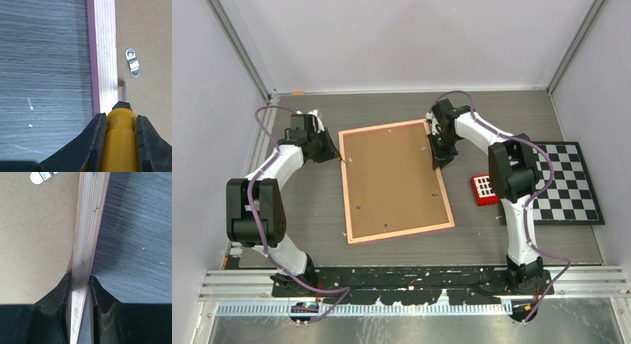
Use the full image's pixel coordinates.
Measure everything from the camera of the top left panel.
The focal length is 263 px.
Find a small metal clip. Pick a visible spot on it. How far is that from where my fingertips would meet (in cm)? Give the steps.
Where the fingertips would meet: pixel (119, 121), depth ≈ 14.9 cm
Small metal clip: pixel (133, 62), depth ≈ 21.5 cm
Forward = object depth − fingertip depth = 21.5 − 14.9 = 6.6 cm
Right of the fingertips ≈ 1.0 cm
Down from the fingertips ≈ -4.0 cm
Total distance = √(forward² + right² + down²) = √(6.6² + 1.0² + (-4.0)²) = 7.8 cm
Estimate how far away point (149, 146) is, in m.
0.096
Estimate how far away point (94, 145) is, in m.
0.097
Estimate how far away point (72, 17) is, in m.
0.195
